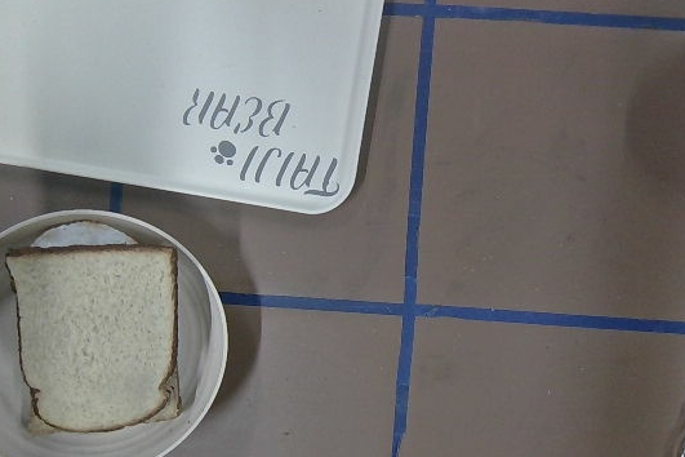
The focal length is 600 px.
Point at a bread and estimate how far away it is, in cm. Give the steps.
Pixel: (94, 304)
Edge pixels: (91, 245), (94, 430)
Apparent size = sqrt((94 - 91)^2 + (430 - 245)^2) = 185 px
Physical size: about 14.1 cm
Depth = focal length * physical size / apparent size = 600 * 14.1 / 185 = 45.7 cm
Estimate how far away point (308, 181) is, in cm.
48.2
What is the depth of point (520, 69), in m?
0.47
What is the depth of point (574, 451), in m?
0.49
